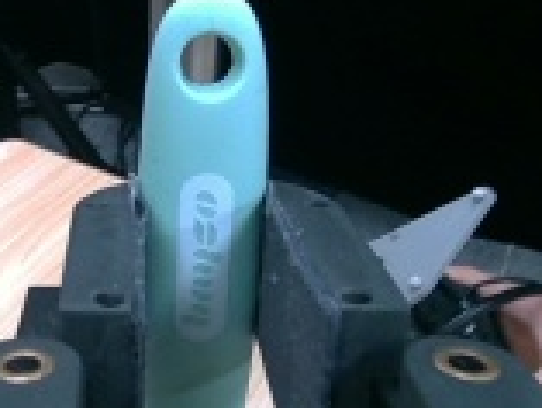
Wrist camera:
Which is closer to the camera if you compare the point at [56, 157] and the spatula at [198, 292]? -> spatula at [198, 292]
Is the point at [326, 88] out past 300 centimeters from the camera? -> No.
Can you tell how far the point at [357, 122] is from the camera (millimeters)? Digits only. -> 1432
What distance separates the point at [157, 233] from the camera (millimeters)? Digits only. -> 109
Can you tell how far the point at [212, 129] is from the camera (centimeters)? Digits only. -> 9.9
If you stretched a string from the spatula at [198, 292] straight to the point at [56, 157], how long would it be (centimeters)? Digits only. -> 64.2
